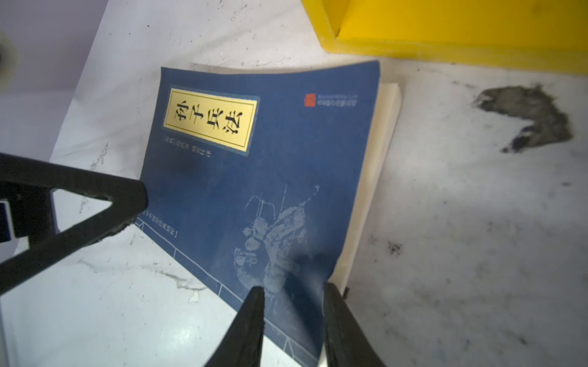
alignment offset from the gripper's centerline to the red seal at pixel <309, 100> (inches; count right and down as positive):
0.5, -2.8
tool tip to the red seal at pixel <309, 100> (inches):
3.6
